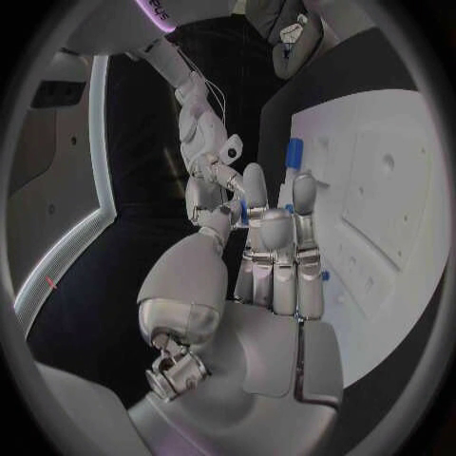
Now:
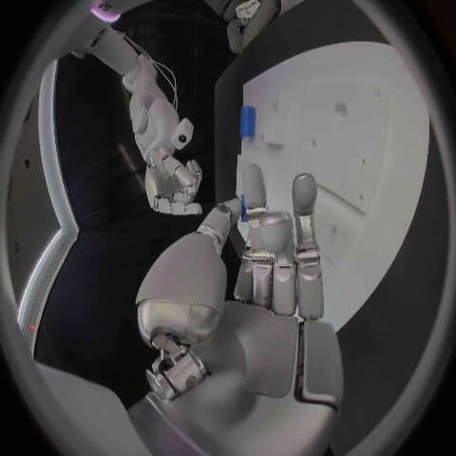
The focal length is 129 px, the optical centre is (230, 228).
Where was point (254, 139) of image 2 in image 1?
[299, 172]
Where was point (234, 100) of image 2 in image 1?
[280, 127]
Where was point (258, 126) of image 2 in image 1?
[305, 160]
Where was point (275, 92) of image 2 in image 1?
[324, 129]
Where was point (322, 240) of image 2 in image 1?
[357, 289]
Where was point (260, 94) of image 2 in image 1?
[309, 128]
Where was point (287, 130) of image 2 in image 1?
[335, 171]
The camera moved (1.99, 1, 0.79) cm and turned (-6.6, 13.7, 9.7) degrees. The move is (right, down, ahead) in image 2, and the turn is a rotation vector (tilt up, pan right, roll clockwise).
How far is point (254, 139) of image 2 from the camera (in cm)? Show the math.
In image 1: (299, 172)
Lens distortion: too large to triangulate
Estimated depth ≈ 28.6 cm
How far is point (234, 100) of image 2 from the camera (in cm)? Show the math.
In image 1: (280, 127)
Lens distortion: too large to triangulate
Estimated depth ≈ 35.9 cm
